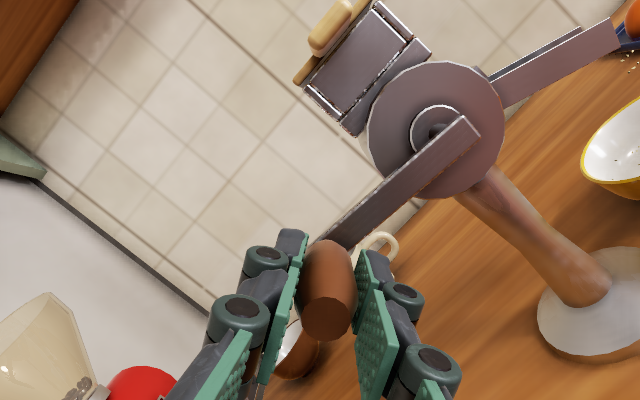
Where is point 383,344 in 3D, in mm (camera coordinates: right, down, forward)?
(18, 42, 117)

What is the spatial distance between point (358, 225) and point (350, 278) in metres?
0.05

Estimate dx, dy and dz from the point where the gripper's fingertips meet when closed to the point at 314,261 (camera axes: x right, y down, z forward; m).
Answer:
(-0.005, -0.009, 0.000)

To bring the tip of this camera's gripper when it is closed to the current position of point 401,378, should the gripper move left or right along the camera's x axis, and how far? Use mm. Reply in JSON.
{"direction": "right", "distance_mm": 19}

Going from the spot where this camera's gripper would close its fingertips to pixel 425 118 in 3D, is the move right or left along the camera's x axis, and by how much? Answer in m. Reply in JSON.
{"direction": "right", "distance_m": 0.055}

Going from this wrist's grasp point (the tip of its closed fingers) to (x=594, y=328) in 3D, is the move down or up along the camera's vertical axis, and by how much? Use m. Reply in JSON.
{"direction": "down", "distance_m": 0.055}

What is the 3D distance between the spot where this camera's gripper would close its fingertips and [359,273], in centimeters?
1.7

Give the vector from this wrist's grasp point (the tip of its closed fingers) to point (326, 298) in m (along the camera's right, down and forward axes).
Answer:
(-0.001, 0.000, -0.024)

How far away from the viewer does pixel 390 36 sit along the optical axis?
0.773 ft

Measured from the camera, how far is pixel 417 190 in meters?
0.20

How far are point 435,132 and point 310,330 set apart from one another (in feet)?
0.41

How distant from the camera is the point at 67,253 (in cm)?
68.8

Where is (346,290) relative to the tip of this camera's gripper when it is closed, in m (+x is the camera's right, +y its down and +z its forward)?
(0.007, -0.001, -0.017)

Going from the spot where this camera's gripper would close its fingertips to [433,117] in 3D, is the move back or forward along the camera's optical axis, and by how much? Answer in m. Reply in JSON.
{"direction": "forward", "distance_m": 0.058}

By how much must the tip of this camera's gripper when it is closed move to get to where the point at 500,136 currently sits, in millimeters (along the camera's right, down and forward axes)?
(100, -71, 66)

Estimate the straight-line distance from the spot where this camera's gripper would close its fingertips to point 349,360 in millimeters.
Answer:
445

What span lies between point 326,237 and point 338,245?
19 mm

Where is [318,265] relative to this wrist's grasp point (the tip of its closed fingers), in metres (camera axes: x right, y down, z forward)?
(-0.004, -0.009, -0.005)

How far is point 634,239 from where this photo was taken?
328 millimetres

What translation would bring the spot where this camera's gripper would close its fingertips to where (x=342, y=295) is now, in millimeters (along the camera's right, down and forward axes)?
(5, 0, -21)
